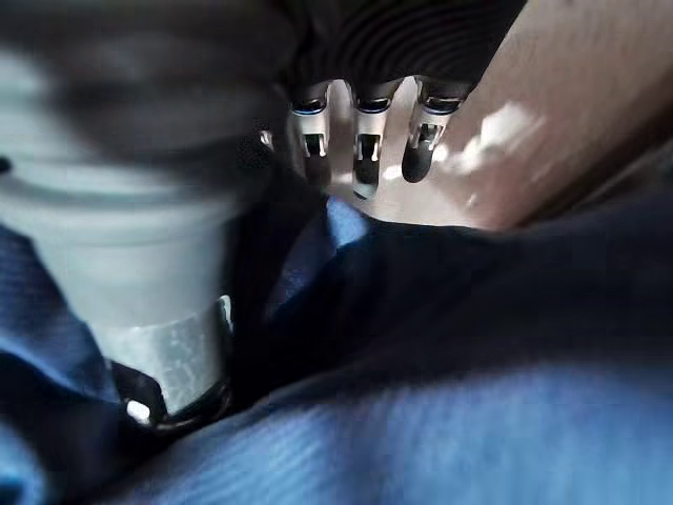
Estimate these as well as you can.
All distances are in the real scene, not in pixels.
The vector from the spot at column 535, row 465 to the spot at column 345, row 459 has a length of 32 mm.
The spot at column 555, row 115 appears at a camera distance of 356 mm.
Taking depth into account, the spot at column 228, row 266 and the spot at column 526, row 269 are 72 mm apart.
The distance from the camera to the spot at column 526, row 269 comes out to 84 mm.
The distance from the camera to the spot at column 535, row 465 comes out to 56 mm.
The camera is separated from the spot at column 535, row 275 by 80 mm.
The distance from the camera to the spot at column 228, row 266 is 70 mm.
